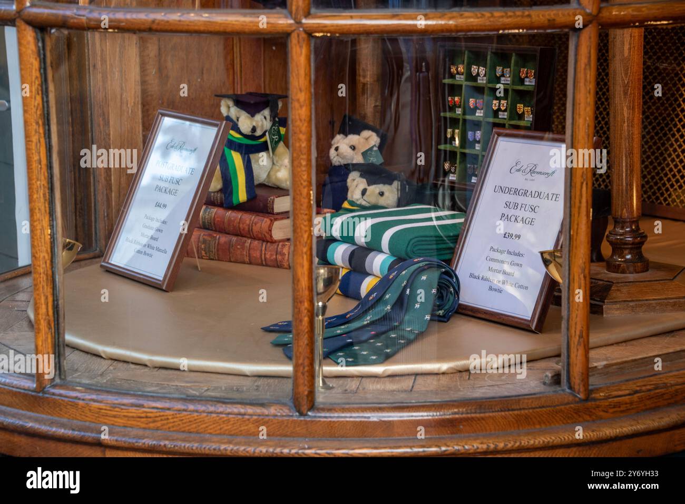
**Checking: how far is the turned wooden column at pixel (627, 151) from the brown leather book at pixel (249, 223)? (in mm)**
641

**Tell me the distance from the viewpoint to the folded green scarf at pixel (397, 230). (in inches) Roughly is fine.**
73

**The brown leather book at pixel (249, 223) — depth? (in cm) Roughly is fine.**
212

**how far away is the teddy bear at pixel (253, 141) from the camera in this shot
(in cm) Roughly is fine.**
211

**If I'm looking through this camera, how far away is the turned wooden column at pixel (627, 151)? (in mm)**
2062

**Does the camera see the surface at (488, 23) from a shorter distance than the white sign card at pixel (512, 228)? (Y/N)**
Y

